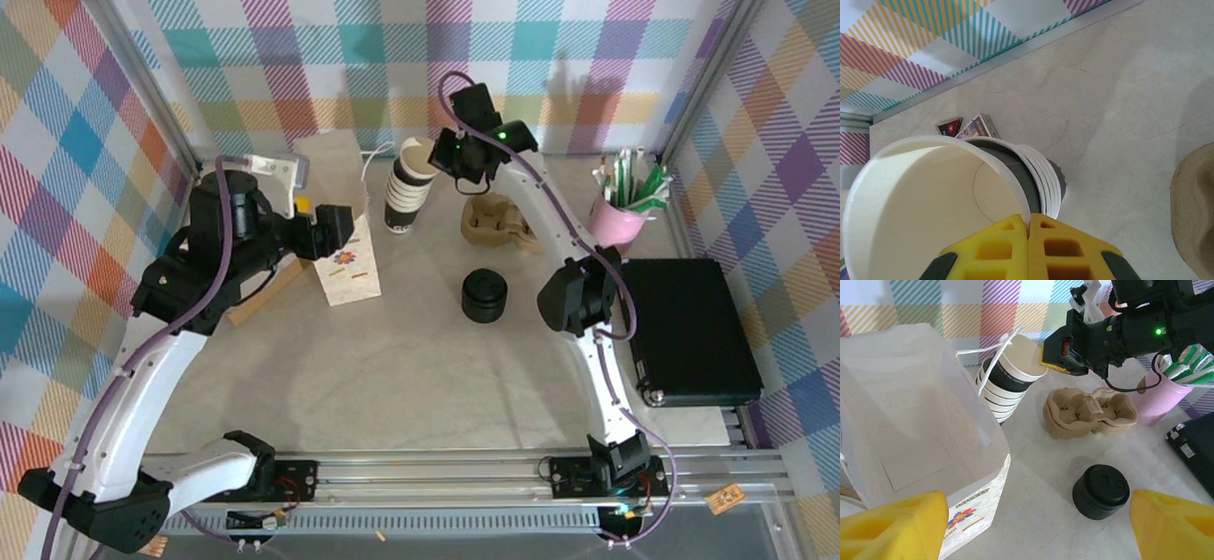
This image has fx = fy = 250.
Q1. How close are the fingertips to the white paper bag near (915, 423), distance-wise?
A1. 0.40 m

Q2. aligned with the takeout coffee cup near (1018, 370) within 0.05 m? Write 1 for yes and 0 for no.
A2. 1

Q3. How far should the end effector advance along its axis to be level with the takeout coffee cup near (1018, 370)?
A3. 0.27 m

